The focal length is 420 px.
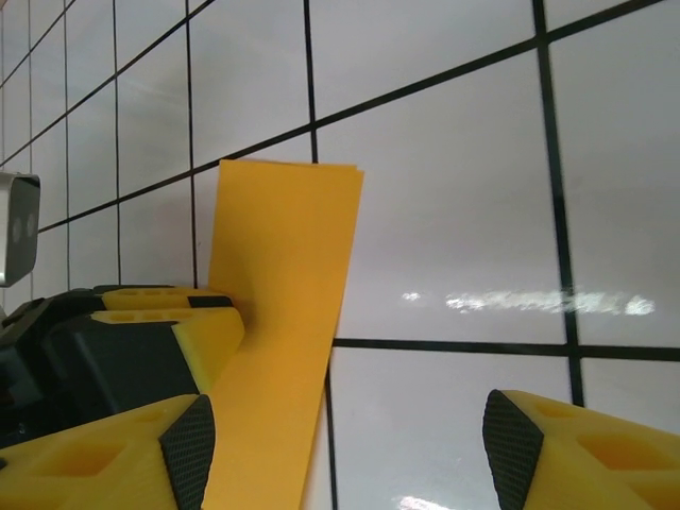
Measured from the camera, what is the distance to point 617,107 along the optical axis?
0.12 m

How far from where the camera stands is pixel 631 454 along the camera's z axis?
67 mm

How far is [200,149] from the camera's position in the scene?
0.827 ft

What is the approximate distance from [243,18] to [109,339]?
0.18 m

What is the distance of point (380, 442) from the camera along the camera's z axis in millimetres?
171

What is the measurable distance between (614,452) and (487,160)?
0.333ft

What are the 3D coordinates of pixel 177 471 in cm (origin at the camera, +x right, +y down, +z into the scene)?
(-3.0, 3.9, 7.6)

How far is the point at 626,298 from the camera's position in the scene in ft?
0.39

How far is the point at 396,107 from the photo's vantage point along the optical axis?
0.17 m

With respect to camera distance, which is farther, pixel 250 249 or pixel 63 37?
pixel 63 37

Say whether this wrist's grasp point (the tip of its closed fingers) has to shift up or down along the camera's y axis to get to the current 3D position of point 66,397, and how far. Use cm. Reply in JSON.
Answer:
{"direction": "down", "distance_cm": 1.9}

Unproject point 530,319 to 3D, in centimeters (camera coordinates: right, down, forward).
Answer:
(6.2, 1.9, 13.6)

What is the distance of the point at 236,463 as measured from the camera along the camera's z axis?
0.23 meters

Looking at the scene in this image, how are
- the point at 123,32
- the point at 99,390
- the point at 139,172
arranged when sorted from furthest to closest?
1. the point at 123,32
2. the point at 139,172
3. the point at 99,390

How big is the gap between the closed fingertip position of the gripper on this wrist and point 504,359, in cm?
7.2

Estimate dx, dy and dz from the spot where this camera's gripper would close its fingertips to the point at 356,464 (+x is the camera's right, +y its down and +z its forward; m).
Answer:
(0.005, 0.053, 0.085)

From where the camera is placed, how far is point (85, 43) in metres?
0.36

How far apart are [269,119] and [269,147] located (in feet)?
0.05

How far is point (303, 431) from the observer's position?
197 millimetres

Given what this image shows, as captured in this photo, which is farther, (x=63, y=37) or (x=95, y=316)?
(x=63, y=37)

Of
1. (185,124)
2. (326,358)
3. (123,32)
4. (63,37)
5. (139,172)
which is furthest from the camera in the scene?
(63,37)

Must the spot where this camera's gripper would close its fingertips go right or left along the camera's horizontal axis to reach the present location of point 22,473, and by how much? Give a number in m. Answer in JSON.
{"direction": "left", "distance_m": 0.048}

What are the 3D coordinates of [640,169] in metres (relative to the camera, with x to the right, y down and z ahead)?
(0.086, -0.026, 0.119)

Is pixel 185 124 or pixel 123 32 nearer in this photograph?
pixel 185 124

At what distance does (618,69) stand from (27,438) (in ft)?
0.73

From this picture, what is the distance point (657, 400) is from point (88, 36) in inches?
17.84

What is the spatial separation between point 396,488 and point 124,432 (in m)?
0.13
